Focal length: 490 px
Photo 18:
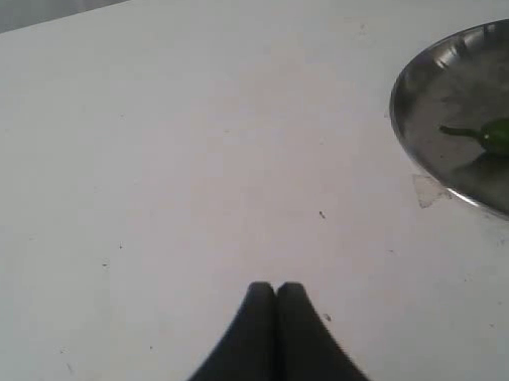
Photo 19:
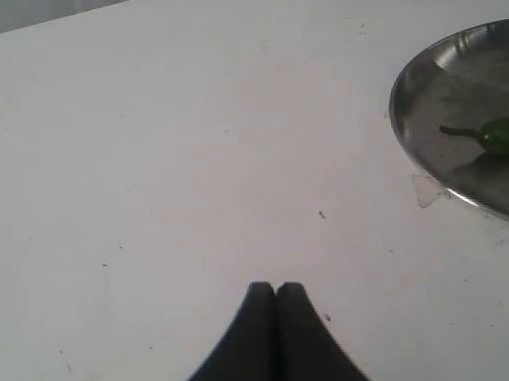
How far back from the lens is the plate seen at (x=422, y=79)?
0.385 metres
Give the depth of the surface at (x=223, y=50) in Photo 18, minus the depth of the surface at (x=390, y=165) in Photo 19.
0.182 metres
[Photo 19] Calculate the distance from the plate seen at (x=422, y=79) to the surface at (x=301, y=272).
0.202 metres
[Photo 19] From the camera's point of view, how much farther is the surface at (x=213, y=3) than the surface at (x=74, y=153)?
0.218 metres
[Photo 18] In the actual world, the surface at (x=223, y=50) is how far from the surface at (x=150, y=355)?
0.348 metres
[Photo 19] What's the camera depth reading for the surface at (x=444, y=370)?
0.218 metres
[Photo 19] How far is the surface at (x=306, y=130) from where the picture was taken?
0.379 metres
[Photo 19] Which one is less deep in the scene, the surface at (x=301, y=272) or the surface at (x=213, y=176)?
The surface at (x=301, y=272)
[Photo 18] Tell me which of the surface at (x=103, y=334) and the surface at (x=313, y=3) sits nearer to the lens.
The surface at (x=103, y=334)
